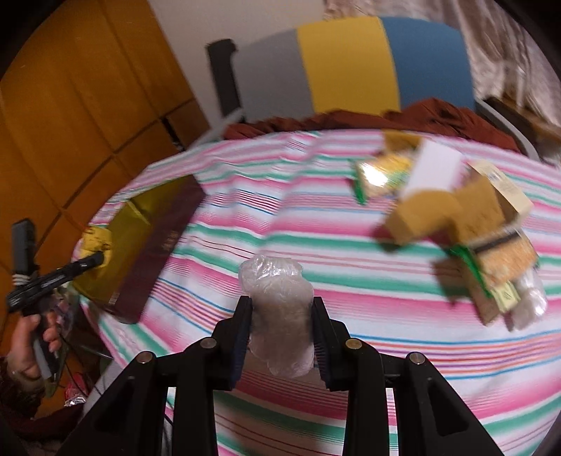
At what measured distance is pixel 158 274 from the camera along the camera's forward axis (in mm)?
272

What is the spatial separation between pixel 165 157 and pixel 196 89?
0.575m

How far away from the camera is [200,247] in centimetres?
28.0

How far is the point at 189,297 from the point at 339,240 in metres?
0.178

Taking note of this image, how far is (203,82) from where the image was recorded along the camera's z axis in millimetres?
1080

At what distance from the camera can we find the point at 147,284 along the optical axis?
0.253 meters

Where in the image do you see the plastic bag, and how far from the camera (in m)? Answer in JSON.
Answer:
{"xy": [279, 309], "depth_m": 0.109}

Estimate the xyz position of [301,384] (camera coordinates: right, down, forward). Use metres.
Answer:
(0.017, 0.108, 0.142)

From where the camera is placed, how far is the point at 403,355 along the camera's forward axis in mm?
131

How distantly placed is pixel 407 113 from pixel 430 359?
56.2 cm

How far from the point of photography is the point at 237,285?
23.2 cm

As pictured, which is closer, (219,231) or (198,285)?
(198,285)

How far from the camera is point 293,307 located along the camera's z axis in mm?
109

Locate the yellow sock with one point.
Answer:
[92, 242]

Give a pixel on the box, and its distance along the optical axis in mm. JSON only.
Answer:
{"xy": [165, 242], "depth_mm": 288}

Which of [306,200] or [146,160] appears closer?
[306,200]

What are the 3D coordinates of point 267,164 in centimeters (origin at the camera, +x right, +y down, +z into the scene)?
(-2.1, -14.8, 37.5)

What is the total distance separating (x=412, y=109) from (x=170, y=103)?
131.4 centimetres

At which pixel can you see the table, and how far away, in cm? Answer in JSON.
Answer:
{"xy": [267, 225], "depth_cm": 28.5}

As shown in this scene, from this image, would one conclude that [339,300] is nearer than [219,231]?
Yes

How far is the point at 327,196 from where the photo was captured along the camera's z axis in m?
0.273
